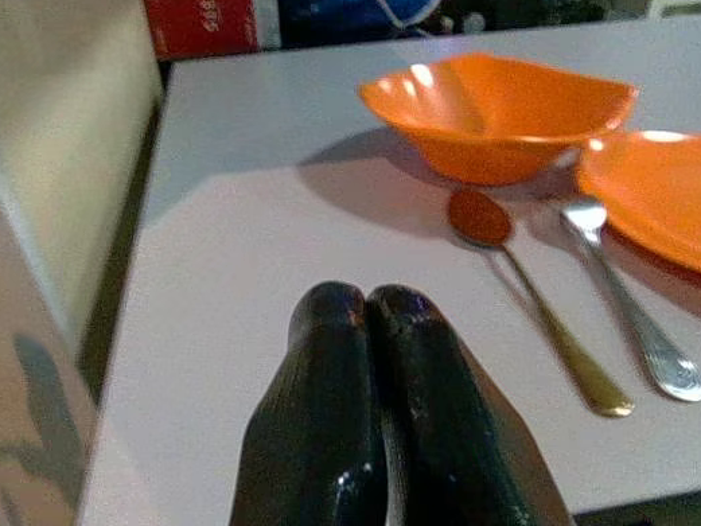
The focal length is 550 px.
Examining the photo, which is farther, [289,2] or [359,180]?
[289,2]

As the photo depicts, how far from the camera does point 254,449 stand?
0.212ft

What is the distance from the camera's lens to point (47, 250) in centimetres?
34.0

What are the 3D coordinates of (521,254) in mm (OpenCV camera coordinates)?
(102, -5, 335)

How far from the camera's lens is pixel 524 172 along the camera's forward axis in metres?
0.388

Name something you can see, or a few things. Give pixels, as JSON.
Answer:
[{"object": "red box", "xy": [197, 14]}]

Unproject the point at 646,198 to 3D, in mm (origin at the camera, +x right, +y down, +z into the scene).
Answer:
(193, -42, 369)

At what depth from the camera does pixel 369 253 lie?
349mm

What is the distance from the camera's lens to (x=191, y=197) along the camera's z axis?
419mm

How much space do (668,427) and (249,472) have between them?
8.82 inches

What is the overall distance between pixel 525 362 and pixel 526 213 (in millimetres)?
136

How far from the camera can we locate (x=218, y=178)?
444 mm

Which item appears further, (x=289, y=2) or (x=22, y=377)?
(x=289, y=2)

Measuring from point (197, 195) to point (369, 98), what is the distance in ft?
0.507

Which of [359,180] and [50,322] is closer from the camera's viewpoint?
[50,322]

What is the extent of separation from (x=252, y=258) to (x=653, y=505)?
0.243 m

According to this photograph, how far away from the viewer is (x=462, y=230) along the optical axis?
1.175ft

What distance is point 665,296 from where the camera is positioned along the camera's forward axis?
299 millimetres
